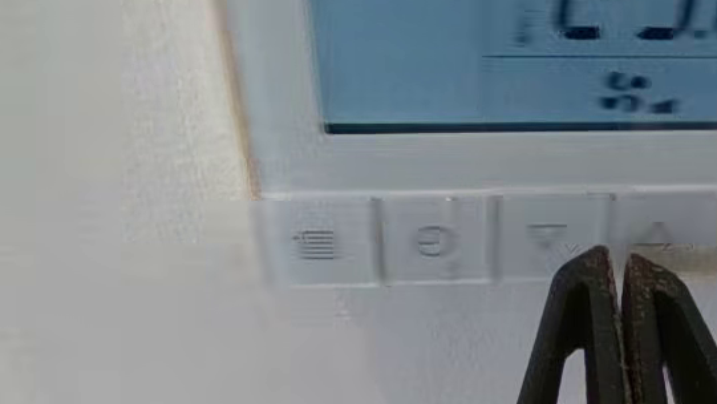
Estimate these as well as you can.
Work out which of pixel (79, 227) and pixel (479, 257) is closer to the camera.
pixel (479, 257)
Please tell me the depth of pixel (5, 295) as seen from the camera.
15.1 centimeters
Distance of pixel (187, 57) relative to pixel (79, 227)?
3.5 centimeters
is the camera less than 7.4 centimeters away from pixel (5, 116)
no
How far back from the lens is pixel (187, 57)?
12.8 centimeters
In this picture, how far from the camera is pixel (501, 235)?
11.8 centimeters
